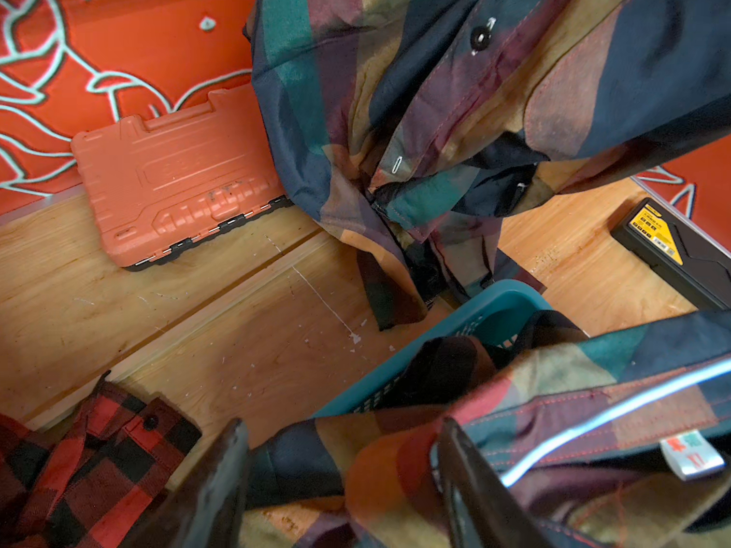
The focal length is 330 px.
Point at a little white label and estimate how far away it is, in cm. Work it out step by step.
Pixel: (689, 459)
Edges: (667, 464), (712, 446)
Apparent span = √((712 - 667)² + (464 - 446)²) = 48 px
Real span ≈ 1.8 cm
Distance from the camera = focal length × real span / apparent span = 330 × 1.8 / 48 = 12.4 cm
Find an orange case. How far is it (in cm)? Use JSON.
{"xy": [178, 180], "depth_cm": 39.8}
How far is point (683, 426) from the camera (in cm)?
13.1
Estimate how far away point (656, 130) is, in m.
0.188
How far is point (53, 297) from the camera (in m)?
0.377
